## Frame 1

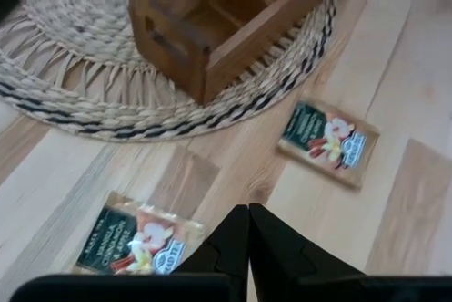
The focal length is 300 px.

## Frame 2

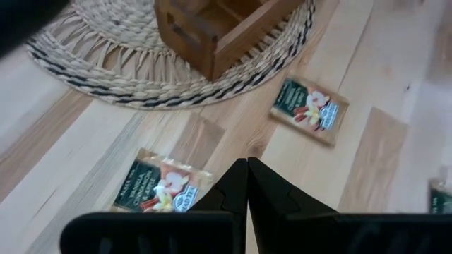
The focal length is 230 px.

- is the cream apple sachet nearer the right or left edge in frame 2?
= right
